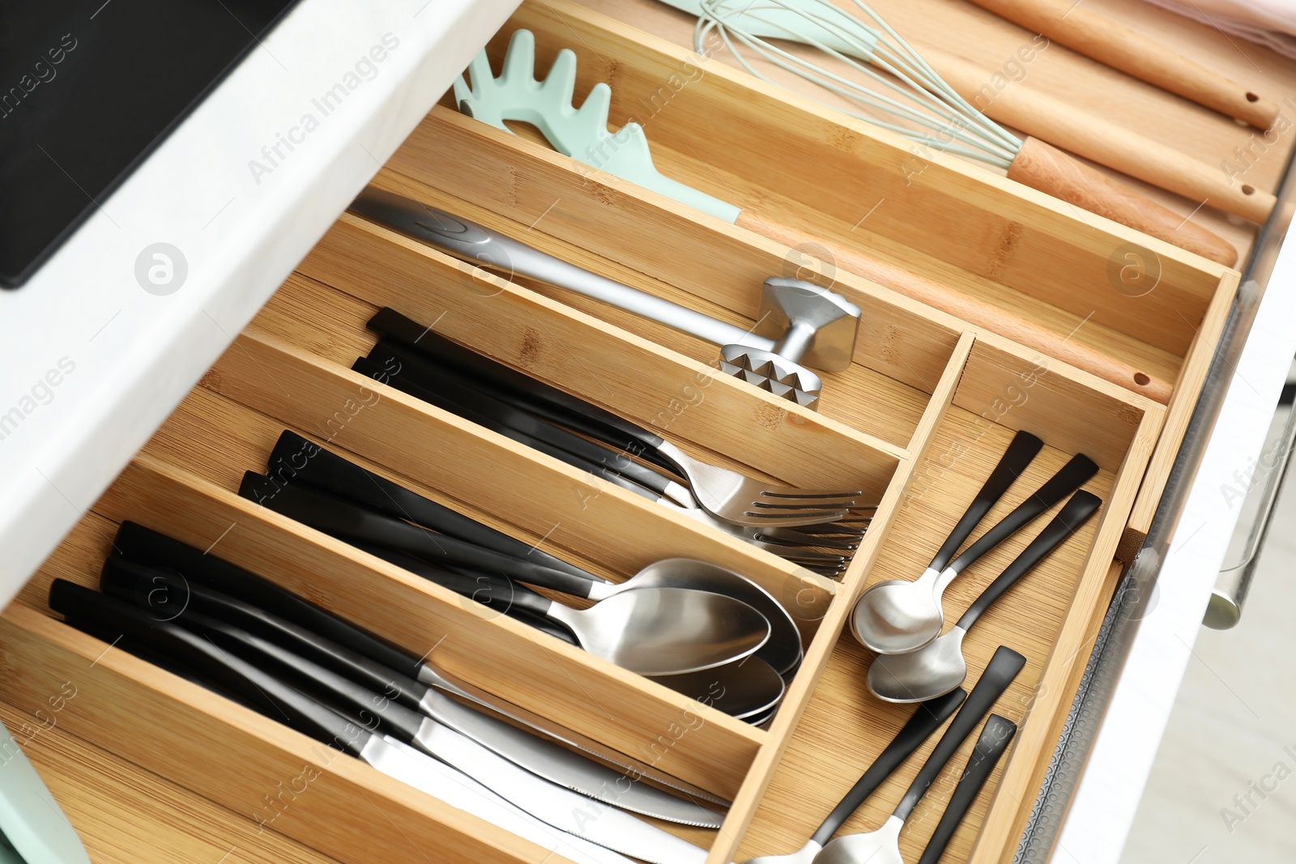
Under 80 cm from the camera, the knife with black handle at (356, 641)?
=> yep
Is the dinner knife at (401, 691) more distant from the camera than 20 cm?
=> yep
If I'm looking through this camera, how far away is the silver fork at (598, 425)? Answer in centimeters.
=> 53.9
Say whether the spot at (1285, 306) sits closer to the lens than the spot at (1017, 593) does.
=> yep
